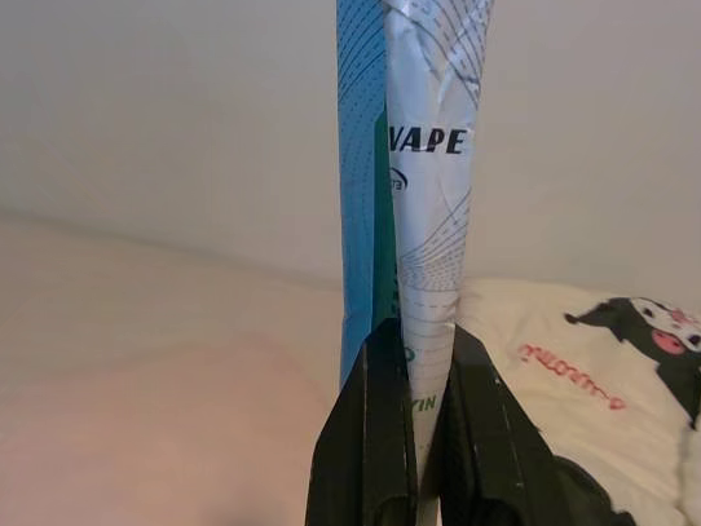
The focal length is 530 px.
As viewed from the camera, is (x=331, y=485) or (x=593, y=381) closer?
(x=331, y=485)

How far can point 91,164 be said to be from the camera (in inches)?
32.94

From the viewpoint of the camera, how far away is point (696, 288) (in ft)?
2.730

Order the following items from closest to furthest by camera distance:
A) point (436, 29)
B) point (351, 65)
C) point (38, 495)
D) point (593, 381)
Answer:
point (436, 29)
point (351, 65)
point (38, 495)
point (593, 381)

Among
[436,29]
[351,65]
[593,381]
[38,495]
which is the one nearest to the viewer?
[436,29]

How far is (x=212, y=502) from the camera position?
12.67 inches

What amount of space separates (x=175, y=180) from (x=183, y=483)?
1.939ft

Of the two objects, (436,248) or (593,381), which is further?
(593,381)

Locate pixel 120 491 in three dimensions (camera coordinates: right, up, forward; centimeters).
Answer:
(-13.6, -13.6, 31.4)

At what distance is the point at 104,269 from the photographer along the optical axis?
2.625 feet

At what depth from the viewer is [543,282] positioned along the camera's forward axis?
0.845 meters

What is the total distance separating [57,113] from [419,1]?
899mm

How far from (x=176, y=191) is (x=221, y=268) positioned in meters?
0.138

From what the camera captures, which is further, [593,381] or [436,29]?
[593,381]

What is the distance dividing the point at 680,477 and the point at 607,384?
13.1 centimetres

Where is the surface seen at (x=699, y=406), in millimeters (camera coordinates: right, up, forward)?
(420, -173, 622)

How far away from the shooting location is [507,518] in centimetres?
6.3

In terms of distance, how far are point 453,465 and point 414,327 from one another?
0.020m

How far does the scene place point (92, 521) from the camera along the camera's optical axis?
29.5cm

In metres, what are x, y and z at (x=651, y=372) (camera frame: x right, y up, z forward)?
(0.382, -0.140, 0.658)

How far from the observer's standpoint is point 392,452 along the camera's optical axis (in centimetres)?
6.6

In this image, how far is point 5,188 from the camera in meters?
0.873

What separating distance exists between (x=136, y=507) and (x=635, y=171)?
775mm
